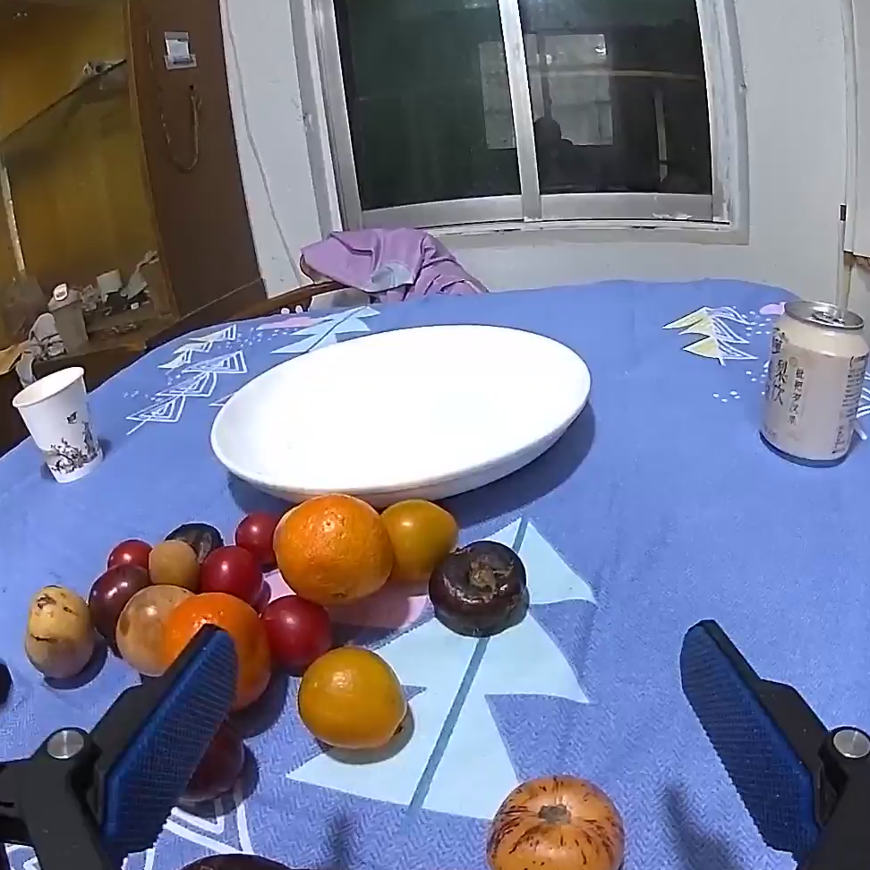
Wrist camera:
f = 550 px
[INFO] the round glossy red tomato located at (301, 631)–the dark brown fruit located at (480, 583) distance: 7.6 centimeters
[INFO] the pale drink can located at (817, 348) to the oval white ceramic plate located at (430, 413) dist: 26.4 centimeters
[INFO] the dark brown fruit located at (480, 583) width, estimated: 4.1 centimeters
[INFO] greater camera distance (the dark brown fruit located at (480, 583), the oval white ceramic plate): the oval white ceramic plate
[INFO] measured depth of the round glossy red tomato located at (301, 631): 20.8 centimeters
